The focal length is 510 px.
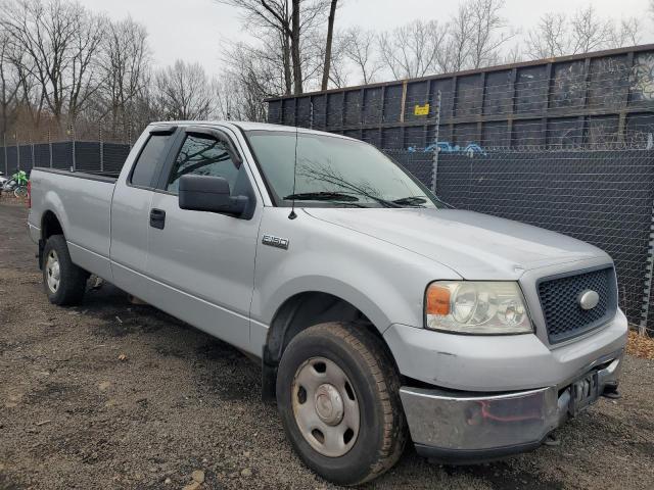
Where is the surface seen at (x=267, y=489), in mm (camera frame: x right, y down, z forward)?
(-291, 1191, 2482)

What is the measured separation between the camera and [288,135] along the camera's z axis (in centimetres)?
366

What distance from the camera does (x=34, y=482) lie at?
2457mm

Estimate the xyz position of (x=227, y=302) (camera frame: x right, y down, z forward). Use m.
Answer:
(-0.61, 0.35, 3.11)

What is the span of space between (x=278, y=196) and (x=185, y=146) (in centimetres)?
124

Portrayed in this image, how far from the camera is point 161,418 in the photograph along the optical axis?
10.3 ft

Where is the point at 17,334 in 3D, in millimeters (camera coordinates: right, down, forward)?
(-2732, 790, 4508)

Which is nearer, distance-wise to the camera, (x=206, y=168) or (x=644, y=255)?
(x=206, y=168)

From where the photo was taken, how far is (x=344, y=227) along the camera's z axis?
8.52 ft

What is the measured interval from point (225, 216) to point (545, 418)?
2.03m

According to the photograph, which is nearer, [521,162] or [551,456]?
[551,456]

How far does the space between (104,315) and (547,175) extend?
214 inches

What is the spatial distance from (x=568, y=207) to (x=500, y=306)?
4.75 meters

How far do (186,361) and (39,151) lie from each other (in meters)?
23.1

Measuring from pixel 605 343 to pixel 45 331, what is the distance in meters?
4.45

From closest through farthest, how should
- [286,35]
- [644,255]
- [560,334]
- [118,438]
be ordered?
[560,334], [118,438], [644,255], [286,35]

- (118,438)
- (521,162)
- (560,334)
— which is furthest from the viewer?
(521,162)

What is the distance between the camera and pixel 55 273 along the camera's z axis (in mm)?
5328

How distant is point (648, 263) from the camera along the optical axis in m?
5.55

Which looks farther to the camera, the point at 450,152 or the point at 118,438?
the point at 450,152

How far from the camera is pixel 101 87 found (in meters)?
43.9

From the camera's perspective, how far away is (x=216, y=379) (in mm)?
3777

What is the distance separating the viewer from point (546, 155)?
6461 mm
